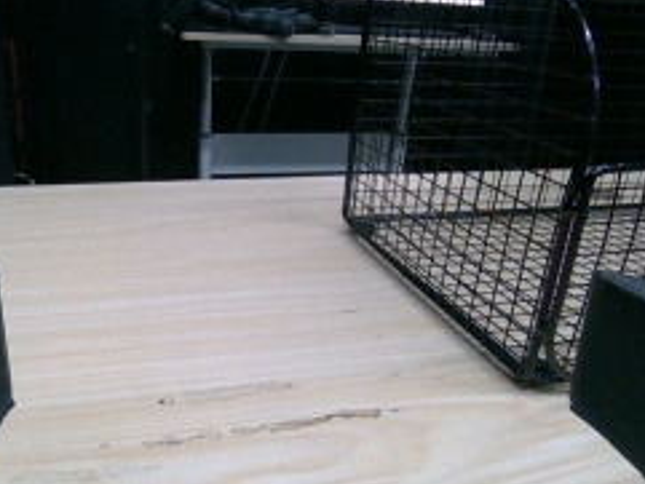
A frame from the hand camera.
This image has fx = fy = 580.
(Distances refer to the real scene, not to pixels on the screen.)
Question: what is distance between pixel (x=293, y=244) and pixel (x=630, y=308)
Answer: approximately 33.3 centimetres

Question: From the camera's point of view, which is nearer: pixel (x=287, y=415) or pixel (x=630, y=308)?
Answer: pixel (x=630, y=308)

Question: I need to know which of pixel (x=132, y=271) and pixel (x=244, y=20) is farther from the camera.
Answer: pixel (x=244, y=20)

Question: How far back from the lens is pixel (x=293, y=244)?
Answer: approximately 40.9 centimetres

Question: How much distance separates the camera from pixel (x=314, y=25)?
Answer: approximately 171.1 centimetres

